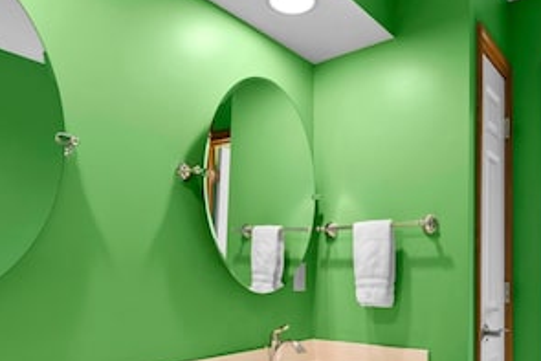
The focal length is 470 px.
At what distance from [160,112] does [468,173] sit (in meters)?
1.06

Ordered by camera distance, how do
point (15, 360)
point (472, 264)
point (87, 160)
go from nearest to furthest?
point (15, 360) → point (87, 160) → point (472, 264)

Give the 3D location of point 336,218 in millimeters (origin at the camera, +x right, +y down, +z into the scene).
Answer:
(291, 174, 2006)

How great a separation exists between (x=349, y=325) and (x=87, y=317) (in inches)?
41.7

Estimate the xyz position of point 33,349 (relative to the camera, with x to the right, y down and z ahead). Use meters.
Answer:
(-0.56, 0.41, 1.14)

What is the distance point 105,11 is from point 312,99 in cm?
99

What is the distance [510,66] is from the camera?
2220 mm

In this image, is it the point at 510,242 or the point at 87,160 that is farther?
the point at 510,242

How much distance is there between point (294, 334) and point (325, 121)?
0.93m

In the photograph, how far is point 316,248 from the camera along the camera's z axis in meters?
2.05

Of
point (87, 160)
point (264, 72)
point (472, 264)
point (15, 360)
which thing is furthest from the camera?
point (264, 72)

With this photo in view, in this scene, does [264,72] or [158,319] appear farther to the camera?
[264,72]

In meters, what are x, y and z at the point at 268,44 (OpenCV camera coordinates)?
(0.01, -0.51, 2.00)

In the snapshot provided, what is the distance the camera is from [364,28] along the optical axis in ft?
6.32

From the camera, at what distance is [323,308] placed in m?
1.98

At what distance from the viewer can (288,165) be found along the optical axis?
1.97 metres

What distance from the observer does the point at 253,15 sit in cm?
186

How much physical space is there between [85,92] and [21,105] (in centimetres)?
18

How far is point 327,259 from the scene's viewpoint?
6.61 ft

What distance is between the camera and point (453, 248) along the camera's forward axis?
1653 mm

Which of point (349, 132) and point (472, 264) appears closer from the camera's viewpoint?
point (472, 264)

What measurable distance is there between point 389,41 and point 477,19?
1.10ft

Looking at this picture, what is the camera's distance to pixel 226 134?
1713mm
